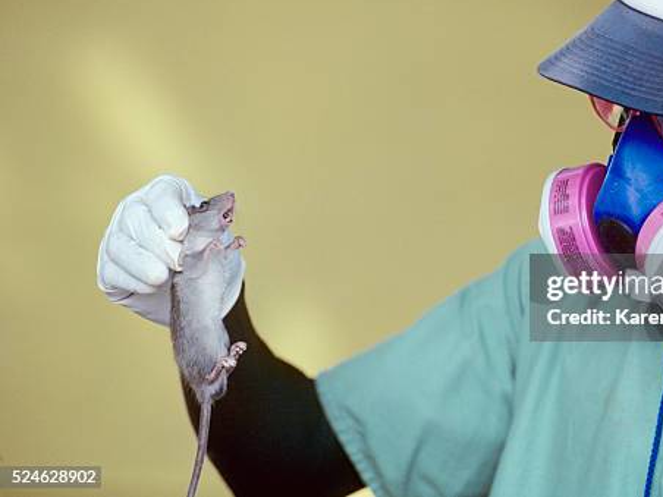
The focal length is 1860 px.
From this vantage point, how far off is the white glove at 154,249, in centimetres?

Close to 129.1 cm.

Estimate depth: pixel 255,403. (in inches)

Estimated at 53.8 in.

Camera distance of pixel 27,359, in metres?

Somewhere near 1.681 m.

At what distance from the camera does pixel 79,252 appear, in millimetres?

That's 1684 mm.

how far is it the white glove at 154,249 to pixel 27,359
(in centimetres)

Straight line: 44.2 cm.

